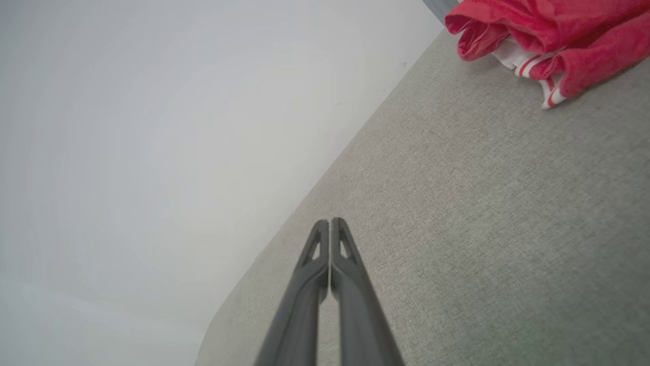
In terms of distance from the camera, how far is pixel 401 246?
8.26 inches

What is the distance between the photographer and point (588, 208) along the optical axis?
0.124 m

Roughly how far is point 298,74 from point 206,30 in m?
0.191

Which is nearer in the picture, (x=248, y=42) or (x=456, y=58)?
(x=456, y=58)

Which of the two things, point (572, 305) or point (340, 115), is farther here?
point (340, 115)

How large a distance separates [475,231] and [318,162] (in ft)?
1.660

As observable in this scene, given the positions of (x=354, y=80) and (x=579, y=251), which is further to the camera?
(x=354, y=80)

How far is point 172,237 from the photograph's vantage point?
2.287 ft

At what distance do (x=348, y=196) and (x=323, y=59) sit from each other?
0.357m

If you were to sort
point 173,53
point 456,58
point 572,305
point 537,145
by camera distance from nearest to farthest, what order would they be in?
point 572,305 → point 537,145 → point 456,58 → point 173,53

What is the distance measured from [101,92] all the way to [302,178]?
1.516 feet

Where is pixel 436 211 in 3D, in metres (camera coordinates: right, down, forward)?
(0.088, 0.024, 0.198)

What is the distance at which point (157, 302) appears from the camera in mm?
820

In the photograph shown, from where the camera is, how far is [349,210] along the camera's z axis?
300mm

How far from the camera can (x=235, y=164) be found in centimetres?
62.1

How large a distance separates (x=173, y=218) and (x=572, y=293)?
2.505 feet

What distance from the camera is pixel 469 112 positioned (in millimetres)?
222

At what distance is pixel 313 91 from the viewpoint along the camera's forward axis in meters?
0.566

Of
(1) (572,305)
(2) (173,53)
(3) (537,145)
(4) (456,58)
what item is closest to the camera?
(1) (572,305)

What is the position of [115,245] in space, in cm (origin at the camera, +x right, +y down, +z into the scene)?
(-58.2, 18.1, 68.1)

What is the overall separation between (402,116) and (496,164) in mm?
156

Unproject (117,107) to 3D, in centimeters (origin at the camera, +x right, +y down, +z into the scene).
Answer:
(-43.2, -15.2, 51.0)

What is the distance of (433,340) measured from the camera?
158mm
